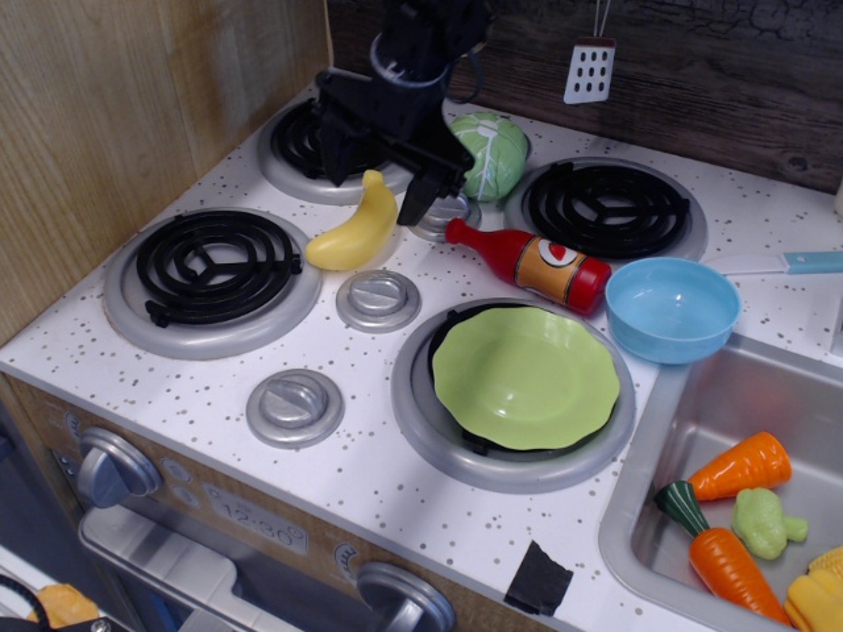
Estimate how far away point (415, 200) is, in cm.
46.3
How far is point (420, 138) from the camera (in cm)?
44.0
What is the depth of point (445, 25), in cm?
36.6
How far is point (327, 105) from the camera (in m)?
0.457
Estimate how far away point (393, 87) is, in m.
0.412
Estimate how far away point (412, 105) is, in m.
0.415
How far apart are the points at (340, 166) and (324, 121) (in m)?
0.044
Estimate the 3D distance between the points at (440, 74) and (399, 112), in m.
0.032
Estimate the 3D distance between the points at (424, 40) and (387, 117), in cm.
6.1
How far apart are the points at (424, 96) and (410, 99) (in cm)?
1.0
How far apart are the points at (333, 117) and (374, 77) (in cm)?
4.9
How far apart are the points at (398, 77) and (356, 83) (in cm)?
6.1
